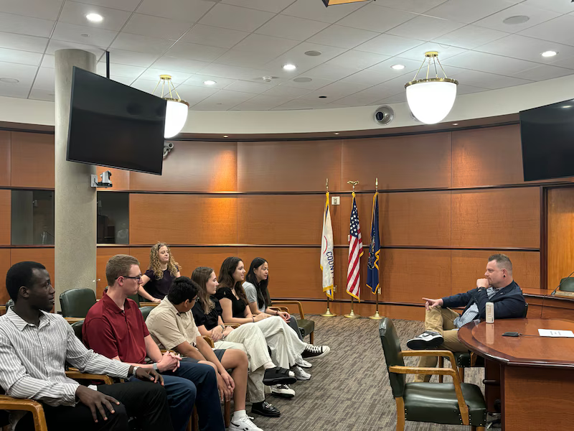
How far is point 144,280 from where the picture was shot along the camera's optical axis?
634 centimetres

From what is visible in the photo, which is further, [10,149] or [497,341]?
[10,149]

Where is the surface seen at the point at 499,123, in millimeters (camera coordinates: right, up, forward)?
(3203, 1382, 7988)

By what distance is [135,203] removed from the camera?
925cm

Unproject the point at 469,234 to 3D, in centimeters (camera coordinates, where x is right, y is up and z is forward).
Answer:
(287, -30, 831)

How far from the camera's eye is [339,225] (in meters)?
9.32

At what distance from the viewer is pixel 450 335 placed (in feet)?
14.4

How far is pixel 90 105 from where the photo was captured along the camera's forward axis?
17.0ft

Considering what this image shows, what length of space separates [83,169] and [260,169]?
4108 mm

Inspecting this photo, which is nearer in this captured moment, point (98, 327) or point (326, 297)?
point (98, 327)

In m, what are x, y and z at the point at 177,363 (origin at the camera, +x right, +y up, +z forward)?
(-0.72, -0.97, 3.50)

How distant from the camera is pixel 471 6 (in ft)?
16.0

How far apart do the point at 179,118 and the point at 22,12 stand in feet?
7.82

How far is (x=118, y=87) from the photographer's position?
17.9 feet

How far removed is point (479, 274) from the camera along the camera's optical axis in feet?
26.8

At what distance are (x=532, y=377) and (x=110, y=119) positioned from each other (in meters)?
4.45

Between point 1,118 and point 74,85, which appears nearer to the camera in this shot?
point 74,85

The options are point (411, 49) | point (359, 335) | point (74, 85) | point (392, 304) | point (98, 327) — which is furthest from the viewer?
point (392, 304)

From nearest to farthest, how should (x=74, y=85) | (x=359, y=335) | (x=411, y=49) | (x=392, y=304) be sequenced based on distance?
(x=74, y=85), (x=411, y=49), (x=359, y=335), (x=392, y=304)

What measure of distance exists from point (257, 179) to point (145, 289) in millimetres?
3592

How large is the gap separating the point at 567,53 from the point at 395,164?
334 cm

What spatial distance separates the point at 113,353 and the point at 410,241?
639 centimetres

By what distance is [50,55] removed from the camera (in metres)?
6.18
